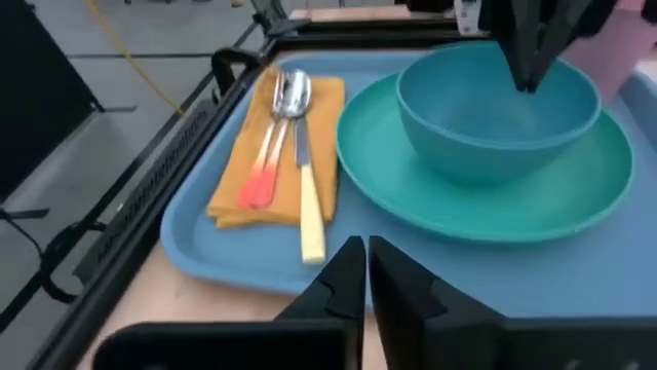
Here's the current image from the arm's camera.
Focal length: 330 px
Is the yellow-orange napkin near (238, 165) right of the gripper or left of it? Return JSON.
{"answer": "left"}
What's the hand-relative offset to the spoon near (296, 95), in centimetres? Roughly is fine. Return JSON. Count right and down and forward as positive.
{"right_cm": -5, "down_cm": -3, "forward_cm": 31}
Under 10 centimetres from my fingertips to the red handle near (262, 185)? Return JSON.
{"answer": false}
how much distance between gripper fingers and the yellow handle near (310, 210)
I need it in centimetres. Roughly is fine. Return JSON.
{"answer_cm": 17}
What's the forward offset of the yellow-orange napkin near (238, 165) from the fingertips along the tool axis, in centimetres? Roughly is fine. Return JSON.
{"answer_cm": 22}
